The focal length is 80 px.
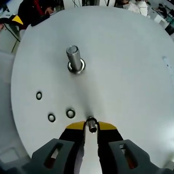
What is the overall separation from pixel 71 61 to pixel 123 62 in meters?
0.124

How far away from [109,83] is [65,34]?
7.53 inches

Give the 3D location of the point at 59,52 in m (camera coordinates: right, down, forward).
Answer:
(-0.071, -0.090, 0.175)

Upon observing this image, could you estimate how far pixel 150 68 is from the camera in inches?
6.48

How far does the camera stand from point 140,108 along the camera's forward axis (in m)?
0.142

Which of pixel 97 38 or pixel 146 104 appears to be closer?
pixel 146 104

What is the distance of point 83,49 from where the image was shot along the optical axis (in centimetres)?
17.6

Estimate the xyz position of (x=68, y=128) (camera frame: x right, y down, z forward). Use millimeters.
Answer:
(-22, 48, 78)

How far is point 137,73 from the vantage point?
16.1 centimetres

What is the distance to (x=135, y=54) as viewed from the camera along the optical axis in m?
0.174

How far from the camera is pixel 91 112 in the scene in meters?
0.143

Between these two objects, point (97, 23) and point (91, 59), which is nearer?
point (91, 59)

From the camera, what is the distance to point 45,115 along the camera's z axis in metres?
0.142

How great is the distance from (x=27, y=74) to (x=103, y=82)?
20.0cm

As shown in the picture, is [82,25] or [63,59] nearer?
[63,59]

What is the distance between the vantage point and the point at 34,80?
16.0 cm

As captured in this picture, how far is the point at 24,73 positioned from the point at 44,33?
6.49 inches
